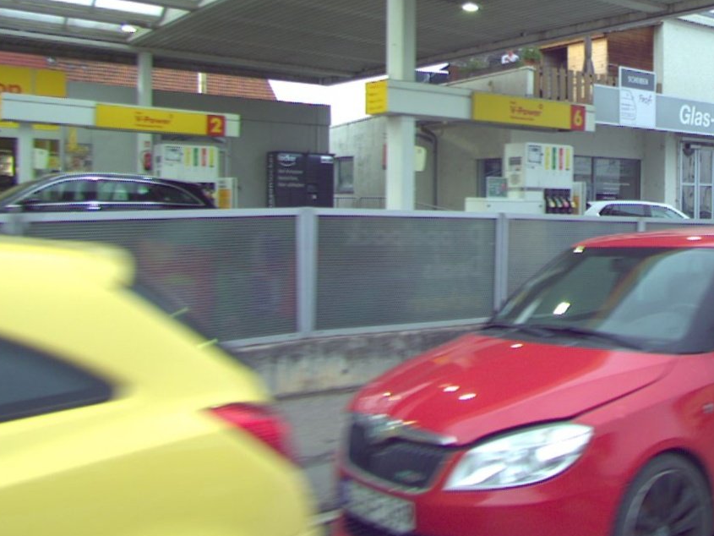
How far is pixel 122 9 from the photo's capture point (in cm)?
1928

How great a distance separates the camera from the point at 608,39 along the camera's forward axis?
73.8ft

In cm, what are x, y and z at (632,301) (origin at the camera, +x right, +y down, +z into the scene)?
(174, 21, 514)

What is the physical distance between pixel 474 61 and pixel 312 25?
539 centimetres

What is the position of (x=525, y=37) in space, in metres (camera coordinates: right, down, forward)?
(3.84, -5.06, 18.54)

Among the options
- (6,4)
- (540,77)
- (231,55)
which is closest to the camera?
(6,4)

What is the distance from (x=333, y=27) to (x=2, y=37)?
8.32m

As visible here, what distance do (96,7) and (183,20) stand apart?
1864mm

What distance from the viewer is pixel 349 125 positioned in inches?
1117

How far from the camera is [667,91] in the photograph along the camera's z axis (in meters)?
23.2

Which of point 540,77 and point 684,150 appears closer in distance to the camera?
point 540,77

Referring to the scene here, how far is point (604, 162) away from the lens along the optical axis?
1000 inches

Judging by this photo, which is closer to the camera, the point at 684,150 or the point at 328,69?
the point at 328,69

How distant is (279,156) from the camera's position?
23992 mm

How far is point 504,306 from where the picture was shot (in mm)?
4558

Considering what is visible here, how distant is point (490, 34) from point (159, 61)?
10010 millimetres

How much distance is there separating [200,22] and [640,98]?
11.0 metres

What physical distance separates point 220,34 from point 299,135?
5.42 metres

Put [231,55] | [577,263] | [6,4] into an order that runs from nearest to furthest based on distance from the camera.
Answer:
1. [577,263]
2. [6,4]
3. [231,55]

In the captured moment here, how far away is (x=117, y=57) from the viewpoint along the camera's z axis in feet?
77.9

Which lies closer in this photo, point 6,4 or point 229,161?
point 6,4

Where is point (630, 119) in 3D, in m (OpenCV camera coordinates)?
(7.07, -3.67, 20.76)

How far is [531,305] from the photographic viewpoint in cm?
434
